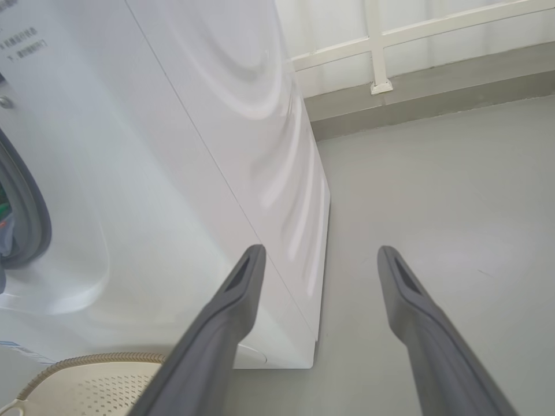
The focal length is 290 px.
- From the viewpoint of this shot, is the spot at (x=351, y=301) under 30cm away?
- nope
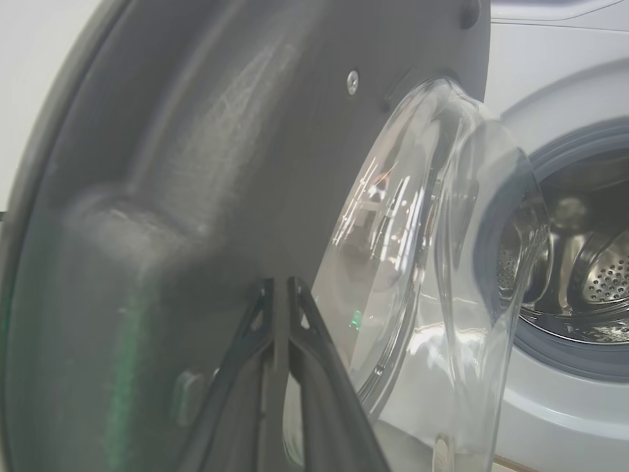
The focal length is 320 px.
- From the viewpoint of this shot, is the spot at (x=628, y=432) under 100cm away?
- yep
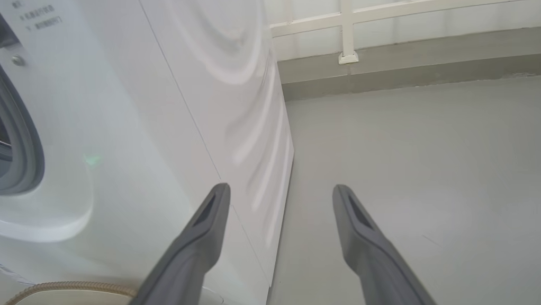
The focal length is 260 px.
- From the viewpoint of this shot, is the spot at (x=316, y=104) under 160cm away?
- yep
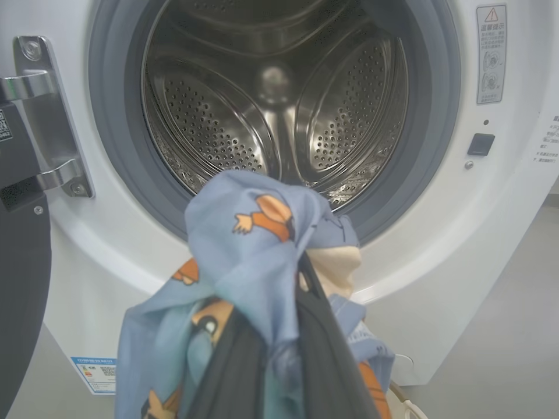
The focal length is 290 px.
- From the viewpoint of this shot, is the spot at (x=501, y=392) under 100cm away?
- yep
